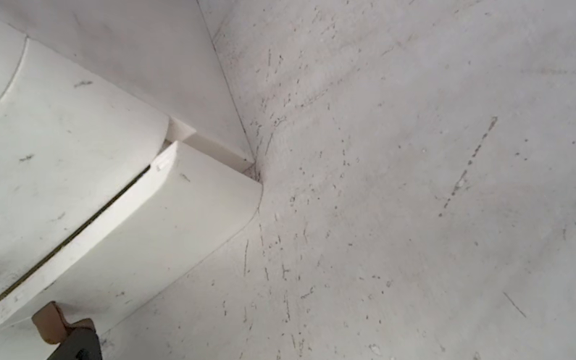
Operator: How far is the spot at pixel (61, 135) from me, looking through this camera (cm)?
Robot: 21.6
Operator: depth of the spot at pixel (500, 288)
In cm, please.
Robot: 22.2
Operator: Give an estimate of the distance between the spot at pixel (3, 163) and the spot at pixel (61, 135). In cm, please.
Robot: 2.7
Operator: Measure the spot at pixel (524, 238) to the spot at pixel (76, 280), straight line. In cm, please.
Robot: 24.2
